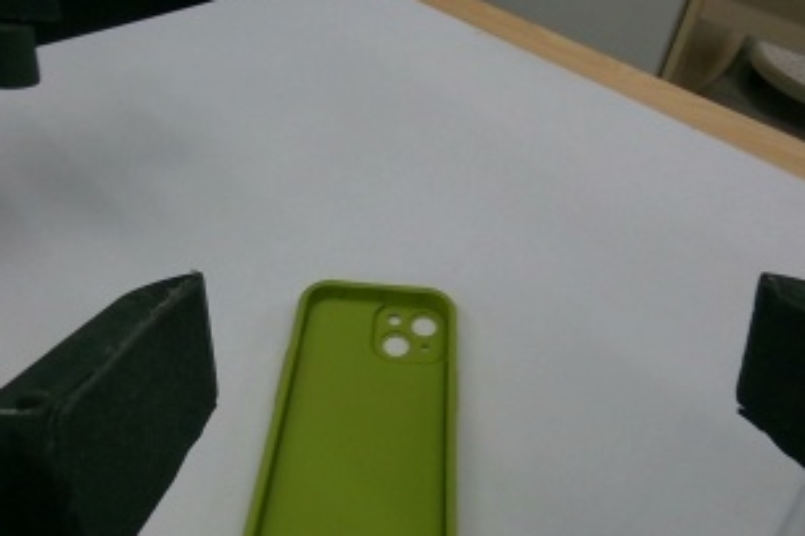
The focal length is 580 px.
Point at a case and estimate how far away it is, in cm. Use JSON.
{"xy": [360, 447], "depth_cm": 23.5}
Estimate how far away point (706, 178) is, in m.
0.389
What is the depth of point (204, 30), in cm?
48.8
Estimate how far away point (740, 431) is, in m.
0.254
